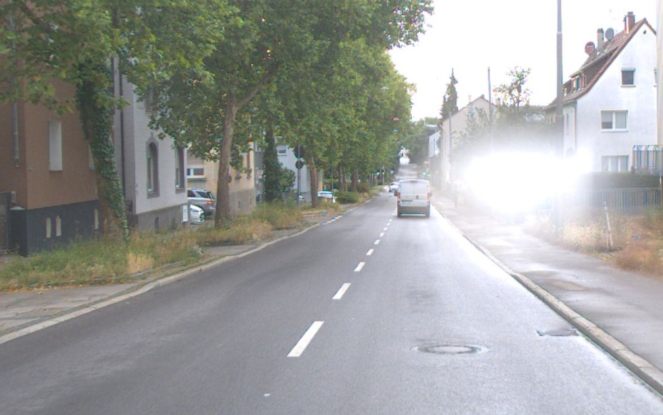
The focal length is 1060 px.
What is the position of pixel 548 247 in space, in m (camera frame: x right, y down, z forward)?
(6.04, 1.05, 29.09)

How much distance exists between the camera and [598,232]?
90.3ft

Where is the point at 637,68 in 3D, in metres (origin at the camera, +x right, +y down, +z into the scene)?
(20.27, -8.77, 68.69)

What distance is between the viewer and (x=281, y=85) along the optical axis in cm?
4580

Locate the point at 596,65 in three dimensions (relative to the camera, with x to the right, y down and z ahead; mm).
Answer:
(18008, -9202, 70823)

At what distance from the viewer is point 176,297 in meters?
17.1

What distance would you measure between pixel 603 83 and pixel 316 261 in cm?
4758

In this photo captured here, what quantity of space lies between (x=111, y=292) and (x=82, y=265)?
2.56m

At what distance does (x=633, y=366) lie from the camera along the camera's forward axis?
978 centimetres

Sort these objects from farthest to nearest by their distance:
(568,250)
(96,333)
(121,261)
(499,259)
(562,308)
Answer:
(568,250) → (499,259) → (121,261) → (562,308) → (96,333)

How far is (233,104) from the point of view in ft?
120

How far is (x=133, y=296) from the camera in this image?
17.3 metres

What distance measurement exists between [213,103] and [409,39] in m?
17.7

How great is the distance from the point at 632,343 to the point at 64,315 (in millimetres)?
7600

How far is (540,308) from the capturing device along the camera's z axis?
1505 cm

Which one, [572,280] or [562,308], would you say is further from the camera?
[572,280]

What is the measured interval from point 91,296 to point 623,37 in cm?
6076

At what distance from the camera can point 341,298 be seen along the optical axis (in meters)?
16.4

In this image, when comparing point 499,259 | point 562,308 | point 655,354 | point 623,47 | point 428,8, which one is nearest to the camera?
point 655,354

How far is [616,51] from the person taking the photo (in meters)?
68.7

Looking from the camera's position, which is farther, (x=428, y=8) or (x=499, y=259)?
(x=428, y=8)

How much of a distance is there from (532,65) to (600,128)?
6.04 m

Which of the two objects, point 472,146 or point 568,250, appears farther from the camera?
point 472,146
